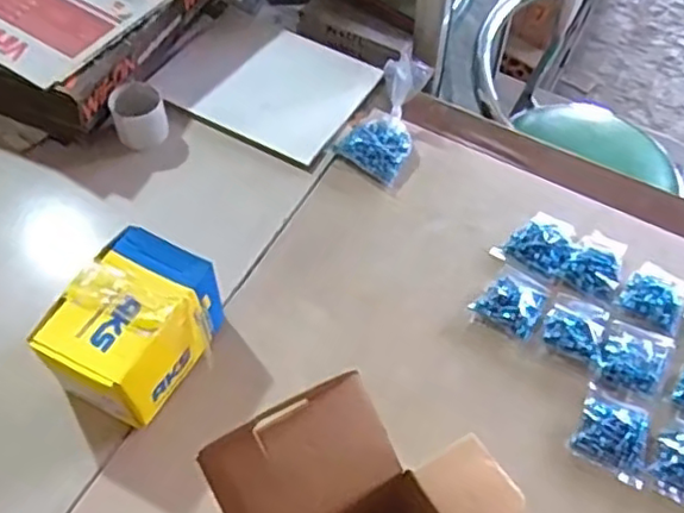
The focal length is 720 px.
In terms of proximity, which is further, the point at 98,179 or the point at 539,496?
the point at 98,179

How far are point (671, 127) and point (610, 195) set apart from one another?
5.153ft

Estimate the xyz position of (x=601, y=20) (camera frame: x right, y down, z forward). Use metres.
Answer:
(0.933, -0.848, 2.551)

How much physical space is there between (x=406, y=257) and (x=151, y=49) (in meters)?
0.43

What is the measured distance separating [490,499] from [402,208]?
375 mm

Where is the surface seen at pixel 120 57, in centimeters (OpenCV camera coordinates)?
(-25.5, -22.9, 84.5)

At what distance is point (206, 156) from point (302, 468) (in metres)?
0.46

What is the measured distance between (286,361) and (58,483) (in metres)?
0.23

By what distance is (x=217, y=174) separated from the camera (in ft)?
2.83

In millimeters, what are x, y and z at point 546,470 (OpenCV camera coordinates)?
(194, 203, 674)

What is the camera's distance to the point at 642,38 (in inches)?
98.96

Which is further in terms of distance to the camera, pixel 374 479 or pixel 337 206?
pixel 337 206

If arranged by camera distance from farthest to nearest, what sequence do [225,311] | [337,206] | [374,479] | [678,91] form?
[678,91] → [337,206] → [225,311] → [374,479]

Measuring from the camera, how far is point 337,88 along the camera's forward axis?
96.4 centimetres

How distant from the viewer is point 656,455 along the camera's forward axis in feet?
2.19

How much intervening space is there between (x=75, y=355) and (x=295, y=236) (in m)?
0.28

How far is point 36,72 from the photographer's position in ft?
2.66

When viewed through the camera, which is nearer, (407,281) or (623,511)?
(623,511)

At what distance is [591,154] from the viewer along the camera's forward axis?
132.2 centimetres

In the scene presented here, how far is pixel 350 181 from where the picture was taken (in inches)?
33.76

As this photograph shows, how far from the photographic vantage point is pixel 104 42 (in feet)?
2.71

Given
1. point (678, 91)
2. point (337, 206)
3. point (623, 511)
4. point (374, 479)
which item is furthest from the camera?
point (678, 91)

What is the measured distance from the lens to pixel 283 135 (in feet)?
2.90
